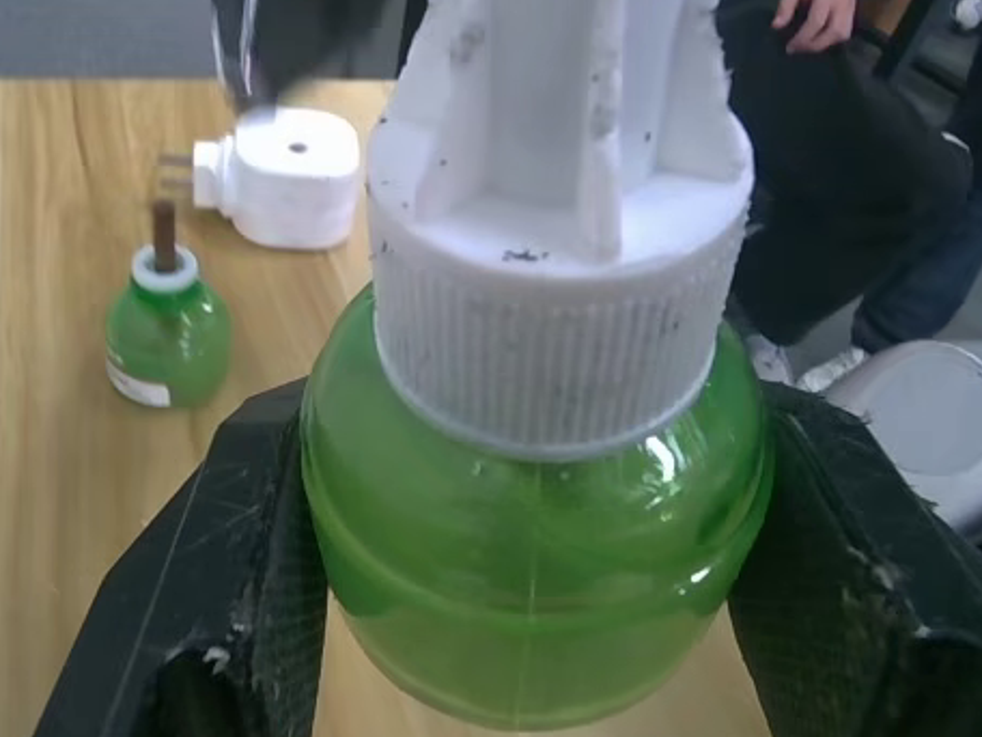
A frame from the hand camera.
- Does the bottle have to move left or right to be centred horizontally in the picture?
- right
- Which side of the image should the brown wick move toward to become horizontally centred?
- right
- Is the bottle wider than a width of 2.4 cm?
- yes
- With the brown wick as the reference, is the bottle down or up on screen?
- down
